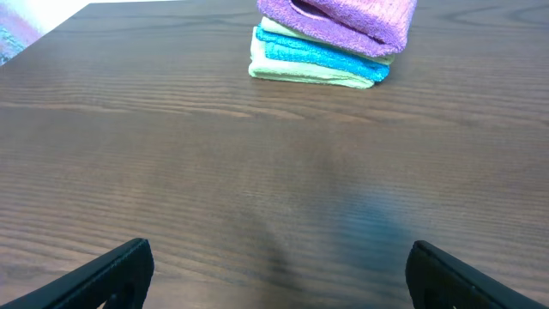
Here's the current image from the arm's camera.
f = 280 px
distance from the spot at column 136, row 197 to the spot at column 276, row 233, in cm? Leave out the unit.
14.1
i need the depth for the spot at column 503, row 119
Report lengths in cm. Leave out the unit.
28.6
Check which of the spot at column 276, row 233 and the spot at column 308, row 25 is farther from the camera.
spot at column 308, row 25
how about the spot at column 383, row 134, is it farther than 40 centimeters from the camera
no
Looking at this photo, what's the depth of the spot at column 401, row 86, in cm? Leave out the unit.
33.6
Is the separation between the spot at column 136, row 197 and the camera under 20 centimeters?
no
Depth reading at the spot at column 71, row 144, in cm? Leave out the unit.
32.3
